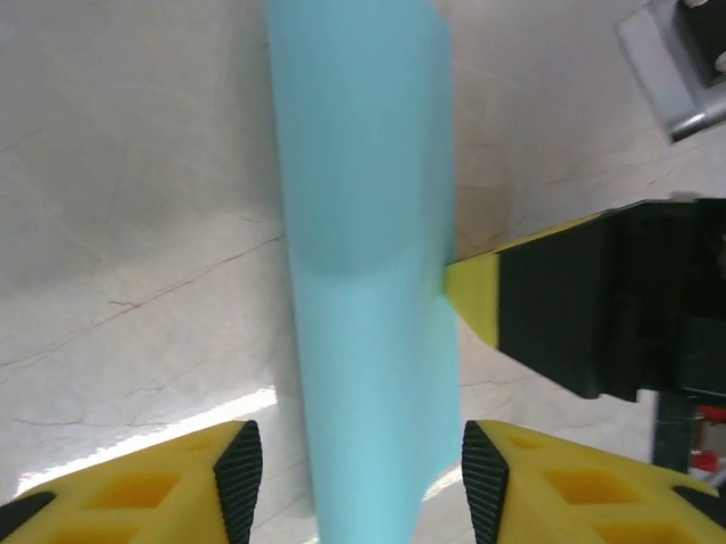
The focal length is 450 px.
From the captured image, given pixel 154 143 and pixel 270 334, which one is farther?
pixel 270 334

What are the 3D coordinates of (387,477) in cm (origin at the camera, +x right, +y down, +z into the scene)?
(0.9, 7.6, 16.5)

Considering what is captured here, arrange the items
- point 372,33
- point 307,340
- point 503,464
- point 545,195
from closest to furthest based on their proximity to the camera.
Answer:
1. point 503,464
2. point 372,33
3. point 307,340
4. point 545,195

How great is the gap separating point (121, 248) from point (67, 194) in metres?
0.020

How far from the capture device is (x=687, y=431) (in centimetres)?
11.9

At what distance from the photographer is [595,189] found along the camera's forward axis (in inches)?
8.98

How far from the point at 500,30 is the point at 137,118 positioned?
14.4 centimetres

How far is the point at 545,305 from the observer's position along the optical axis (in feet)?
0.481

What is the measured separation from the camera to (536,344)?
15.1 cm

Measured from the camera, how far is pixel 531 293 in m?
0.149

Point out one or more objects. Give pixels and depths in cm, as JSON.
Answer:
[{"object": "sheet", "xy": [363, 261], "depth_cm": 14.3}]

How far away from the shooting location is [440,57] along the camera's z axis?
162 mm

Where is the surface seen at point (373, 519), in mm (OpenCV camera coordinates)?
(4, 93, 167)

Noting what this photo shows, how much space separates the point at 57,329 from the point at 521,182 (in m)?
0.187

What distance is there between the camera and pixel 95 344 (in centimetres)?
13.3

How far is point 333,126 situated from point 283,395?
0.098 m

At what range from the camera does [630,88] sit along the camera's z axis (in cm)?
22.7

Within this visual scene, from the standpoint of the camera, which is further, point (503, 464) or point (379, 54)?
point (379, 54)
